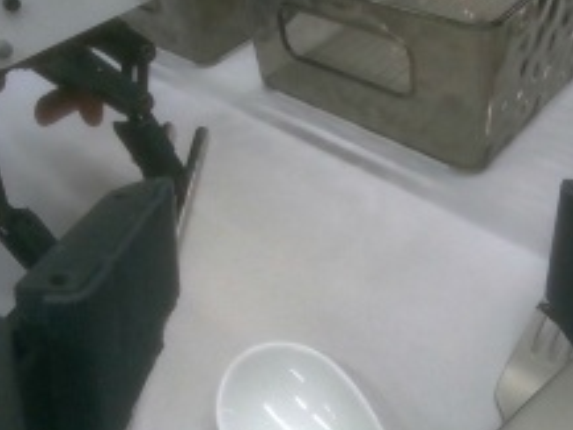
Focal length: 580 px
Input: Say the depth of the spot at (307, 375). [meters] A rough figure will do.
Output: I'd estimate 0.20 meters.
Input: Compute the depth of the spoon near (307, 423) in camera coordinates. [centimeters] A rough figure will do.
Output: Depth: 19 centimeters.
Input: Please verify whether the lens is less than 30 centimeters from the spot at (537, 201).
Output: Yes.
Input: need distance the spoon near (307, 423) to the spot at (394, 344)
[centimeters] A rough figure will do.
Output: The distance is about 4 centimeters.
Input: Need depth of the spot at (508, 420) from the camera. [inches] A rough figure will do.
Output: About 7 inches.
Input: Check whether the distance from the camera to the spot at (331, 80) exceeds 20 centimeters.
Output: Yes.
